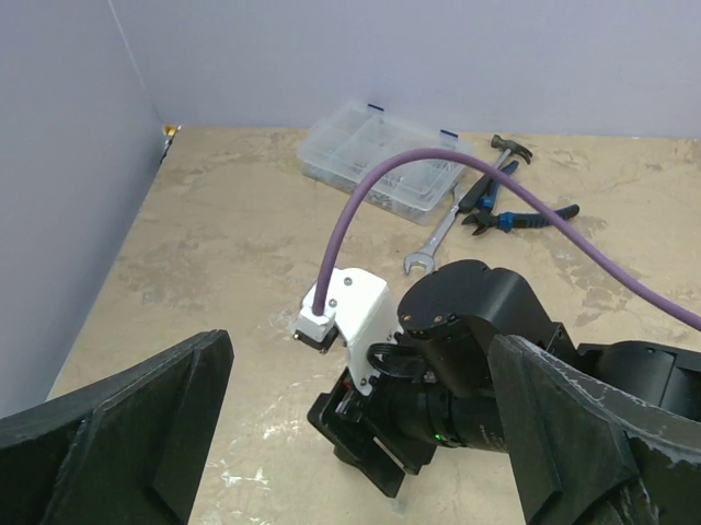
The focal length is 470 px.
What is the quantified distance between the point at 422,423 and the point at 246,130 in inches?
22.09

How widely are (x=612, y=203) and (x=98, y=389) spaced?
2.119 ft

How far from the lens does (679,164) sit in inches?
25.17

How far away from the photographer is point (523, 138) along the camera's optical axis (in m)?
0.690

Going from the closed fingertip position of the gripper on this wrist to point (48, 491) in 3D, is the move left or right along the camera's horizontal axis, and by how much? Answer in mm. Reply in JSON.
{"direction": "left", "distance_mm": 47}

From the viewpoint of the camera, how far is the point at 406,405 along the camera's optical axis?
305 millimetres

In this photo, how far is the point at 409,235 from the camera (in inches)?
22.75

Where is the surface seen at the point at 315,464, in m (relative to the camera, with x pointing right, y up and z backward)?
(-0.030, -0.179, -0.417)

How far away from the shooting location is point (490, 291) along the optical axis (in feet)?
0.738

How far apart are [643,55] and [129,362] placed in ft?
2.381

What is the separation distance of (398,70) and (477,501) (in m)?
0.536

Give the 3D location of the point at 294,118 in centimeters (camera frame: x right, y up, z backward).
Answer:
(-8.4, 21.7, -71.9)

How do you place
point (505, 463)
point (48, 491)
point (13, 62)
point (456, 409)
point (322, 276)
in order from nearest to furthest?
point (48, 491)
point (456, 409)
point (322, 276)
point (505, 463)
point (13, 62)

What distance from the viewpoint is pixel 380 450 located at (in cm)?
33.9

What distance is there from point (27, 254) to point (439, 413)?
0.428 metres

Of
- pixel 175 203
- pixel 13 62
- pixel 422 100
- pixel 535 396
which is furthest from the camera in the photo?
pixel 422 100

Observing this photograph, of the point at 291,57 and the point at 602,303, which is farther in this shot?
the point at 291,57

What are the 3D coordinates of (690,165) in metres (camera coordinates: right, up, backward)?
(0.488, 0.139, -0.636)

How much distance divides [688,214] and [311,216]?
1.607 feet

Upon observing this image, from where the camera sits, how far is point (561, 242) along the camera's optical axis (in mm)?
560

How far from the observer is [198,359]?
125 mm

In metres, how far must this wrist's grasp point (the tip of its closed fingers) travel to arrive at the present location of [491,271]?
0.114

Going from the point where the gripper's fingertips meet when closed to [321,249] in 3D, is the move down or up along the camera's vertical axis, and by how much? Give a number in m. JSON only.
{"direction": "up", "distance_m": 0.041}

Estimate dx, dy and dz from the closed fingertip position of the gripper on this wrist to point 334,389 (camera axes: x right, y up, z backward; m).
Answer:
(-0.013, -0.060, -0.168)

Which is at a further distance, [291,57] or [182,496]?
[291,57]

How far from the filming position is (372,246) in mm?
569

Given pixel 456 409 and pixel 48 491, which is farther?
pixel 456 409
